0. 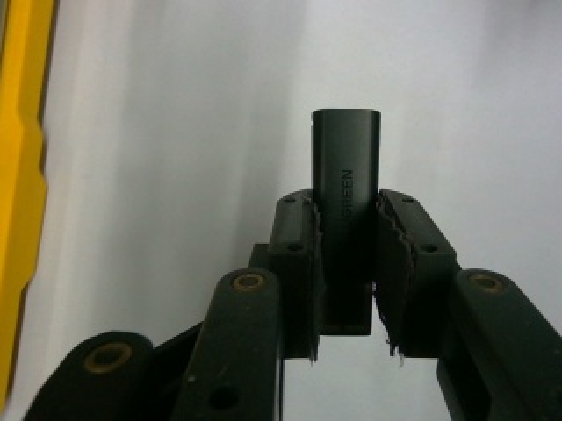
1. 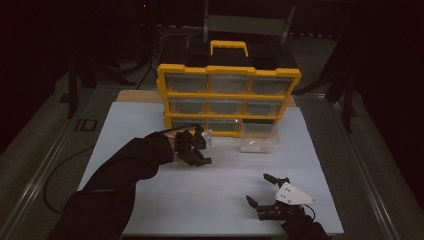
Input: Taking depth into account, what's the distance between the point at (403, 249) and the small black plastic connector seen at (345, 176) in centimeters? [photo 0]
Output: 2.4
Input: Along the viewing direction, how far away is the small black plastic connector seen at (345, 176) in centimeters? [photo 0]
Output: 8.9
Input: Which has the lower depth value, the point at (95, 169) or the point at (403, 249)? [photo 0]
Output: point at (403, 249)
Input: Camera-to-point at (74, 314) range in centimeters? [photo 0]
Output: 21.1
